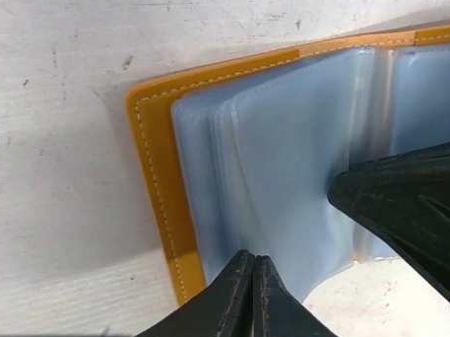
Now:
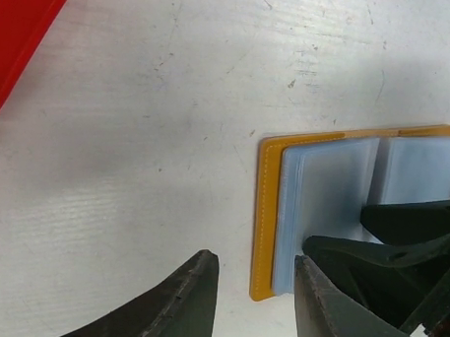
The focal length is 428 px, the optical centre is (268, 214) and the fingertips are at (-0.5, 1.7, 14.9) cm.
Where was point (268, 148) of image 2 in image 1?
[140, 101]
